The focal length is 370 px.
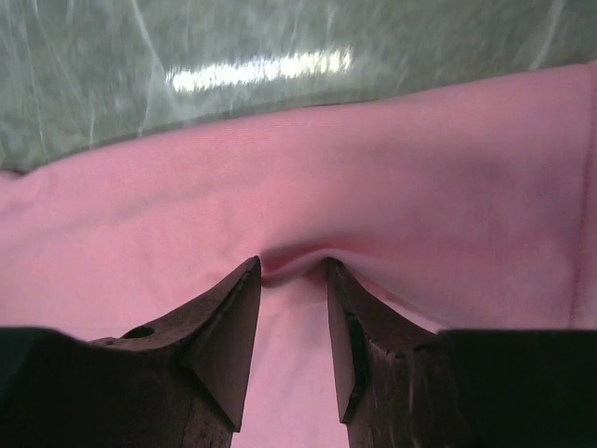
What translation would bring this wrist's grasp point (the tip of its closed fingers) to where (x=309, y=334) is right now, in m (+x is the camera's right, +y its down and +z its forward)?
(0.007, 0.033, 0.019)

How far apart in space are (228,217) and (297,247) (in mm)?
32

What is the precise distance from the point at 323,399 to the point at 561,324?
10.8cm

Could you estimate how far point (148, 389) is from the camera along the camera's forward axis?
0.053m

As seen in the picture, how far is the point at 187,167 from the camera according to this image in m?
0.151

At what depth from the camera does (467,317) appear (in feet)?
0.444

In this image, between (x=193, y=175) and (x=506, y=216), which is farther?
(x=193, y=175)

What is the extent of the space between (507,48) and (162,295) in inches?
6.75

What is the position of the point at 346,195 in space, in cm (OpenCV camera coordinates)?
(1.5, -1.0, 13.4)

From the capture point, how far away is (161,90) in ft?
0.472

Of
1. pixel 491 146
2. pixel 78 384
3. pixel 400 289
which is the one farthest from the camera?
pixel 400 289

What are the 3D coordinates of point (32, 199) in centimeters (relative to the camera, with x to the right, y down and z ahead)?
(-13.8, -1.1, 18.3)

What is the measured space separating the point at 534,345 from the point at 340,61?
110mm

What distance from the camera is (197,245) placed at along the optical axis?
16.3 centimetres

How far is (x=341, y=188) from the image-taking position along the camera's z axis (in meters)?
0.134

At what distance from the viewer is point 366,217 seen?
0.442ft

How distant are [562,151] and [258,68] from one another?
0.102 m

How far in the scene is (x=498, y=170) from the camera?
117mm

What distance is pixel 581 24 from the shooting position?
0.328 feet

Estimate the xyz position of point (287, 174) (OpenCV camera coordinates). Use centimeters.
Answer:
(-0.7, -1.8, 13.9)

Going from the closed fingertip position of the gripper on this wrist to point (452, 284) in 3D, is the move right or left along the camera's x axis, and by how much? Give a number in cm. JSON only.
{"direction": "right", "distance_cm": 5.9}

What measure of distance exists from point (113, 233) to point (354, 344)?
0.479ft

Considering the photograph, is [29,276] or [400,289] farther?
[29,276]

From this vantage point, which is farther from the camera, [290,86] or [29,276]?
[29,276]

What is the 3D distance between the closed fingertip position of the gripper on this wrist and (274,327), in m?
0.039

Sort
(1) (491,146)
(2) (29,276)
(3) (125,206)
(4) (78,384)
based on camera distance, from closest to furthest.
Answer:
(4) (78,384)
(1) (491,146)
(3) (125,206)
(2) (29,276)

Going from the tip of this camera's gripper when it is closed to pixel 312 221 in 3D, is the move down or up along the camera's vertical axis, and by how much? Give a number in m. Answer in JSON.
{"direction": "up", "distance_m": 0.019}
